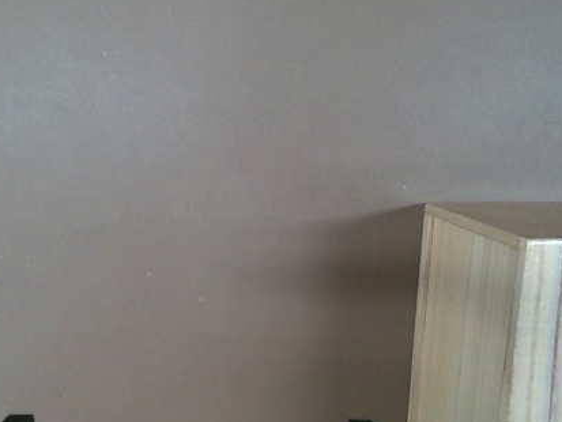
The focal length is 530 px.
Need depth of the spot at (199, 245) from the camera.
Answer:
About 59.6 cm
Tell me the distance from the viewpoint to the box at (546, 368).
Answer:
About 41.9 cm
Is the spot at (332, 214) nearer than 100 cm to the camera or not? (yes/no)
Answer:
Yes
